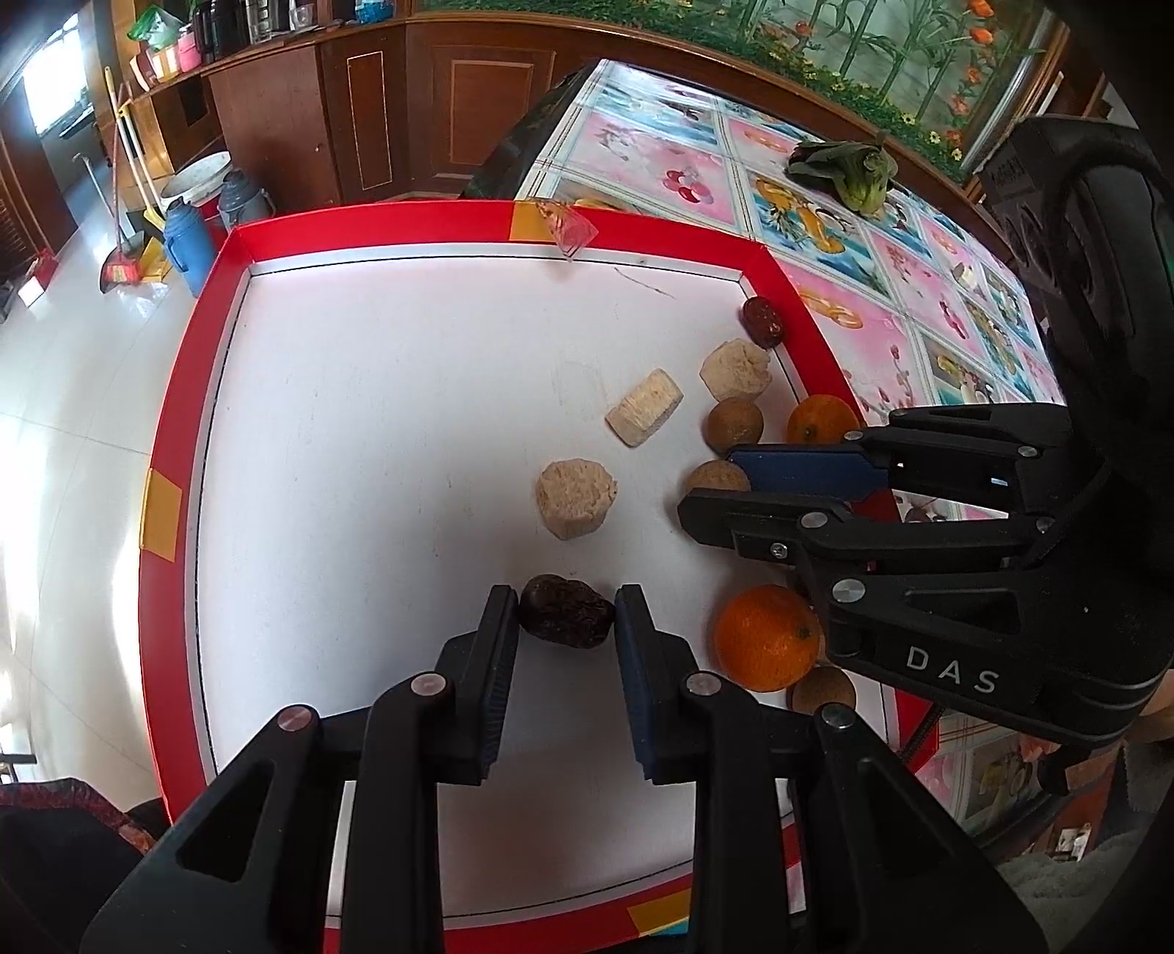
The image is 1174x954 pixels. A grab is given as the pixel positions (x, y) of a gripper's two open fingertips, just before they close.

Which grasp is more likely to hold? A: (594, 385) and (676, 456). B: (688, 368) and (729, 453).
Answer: A

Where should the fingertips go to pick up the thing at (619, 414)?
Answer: [[599, 385], [671, 457]]

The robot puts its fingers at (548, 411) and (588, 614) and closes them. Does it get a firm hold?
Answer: Yes

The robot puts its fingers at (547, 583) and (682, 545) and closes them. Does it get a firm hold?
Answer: No

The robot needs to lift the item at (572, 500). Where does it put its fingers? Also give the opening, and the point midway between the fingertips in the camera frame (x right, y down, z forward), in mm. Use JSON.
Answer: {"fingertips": [[509, 465], [627, 543]], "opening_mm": 45, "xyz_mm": [1, 7, 143]}

